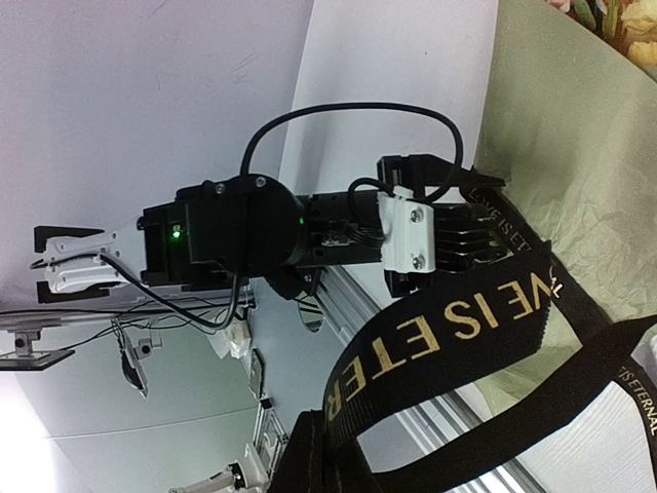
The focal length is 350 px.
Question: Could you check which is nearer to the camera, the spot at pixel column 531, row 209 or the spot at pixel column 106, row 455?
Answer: spot at pixel column 531, row 209

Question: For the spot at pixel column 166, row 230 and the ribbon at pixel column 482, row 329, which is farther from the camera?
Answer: spot at pixel column 166, row 230

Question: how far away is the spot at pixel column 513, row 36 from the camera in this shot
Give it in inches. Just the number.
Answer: 8.6

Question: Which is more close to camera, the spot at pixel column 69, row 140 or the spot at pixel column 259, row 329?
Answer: spot at pixel column 69, row 140

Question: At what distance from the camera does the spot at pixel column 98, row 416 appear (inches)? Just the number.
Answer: 54.3

